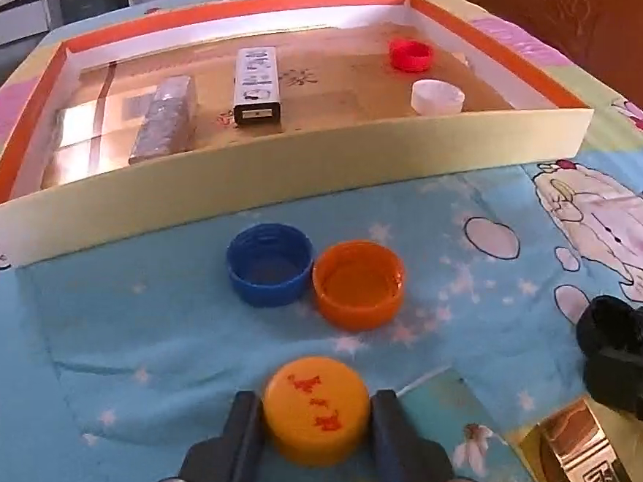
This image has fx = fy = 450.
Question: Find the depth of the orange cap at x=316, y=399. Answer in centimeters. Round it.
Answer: 12 cm

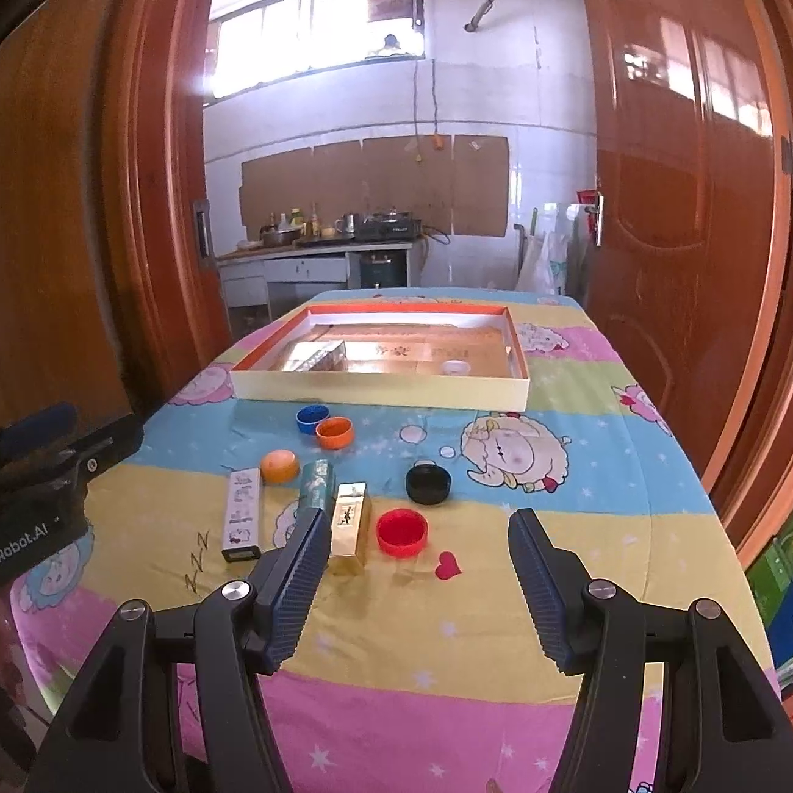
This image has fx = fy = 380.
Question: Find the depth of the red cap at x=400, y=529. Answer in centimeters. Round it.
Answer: 22 cm

